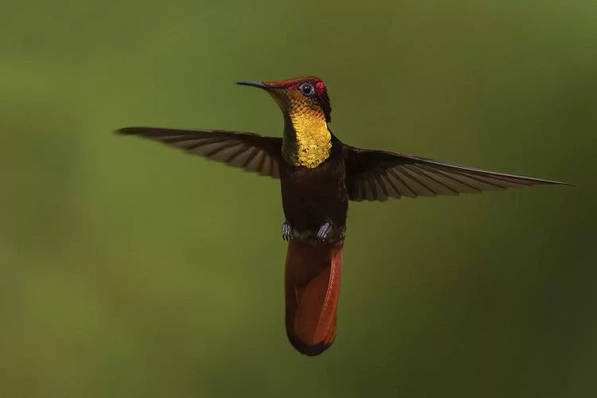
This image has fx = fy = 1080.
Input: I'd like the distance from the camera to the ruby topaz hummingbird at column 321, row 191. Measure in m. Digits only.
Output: 0.272
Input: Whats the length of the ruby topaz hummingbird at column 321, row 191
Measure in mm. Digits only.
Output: 116
